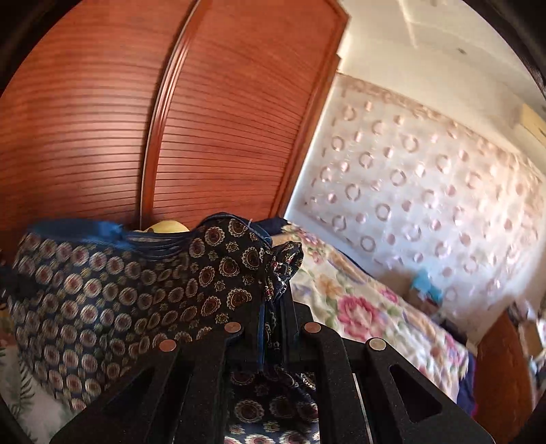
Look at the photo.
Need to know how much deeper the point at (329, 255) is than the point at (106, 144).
0.67 metres more distance.
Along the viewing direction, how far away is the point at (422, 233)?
About 1.38 metres.
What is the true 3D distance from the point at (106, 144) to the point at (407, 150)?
approx 1.84 metres
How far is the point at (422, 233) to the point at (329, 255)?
About 0.92 metres apart.
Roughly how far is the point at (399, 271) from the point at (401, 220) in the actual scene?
Estimated: 0.42 metres.
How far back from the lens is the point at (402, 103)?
1.27 metres.
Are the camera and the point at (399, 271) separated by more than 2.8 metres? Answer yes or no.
no
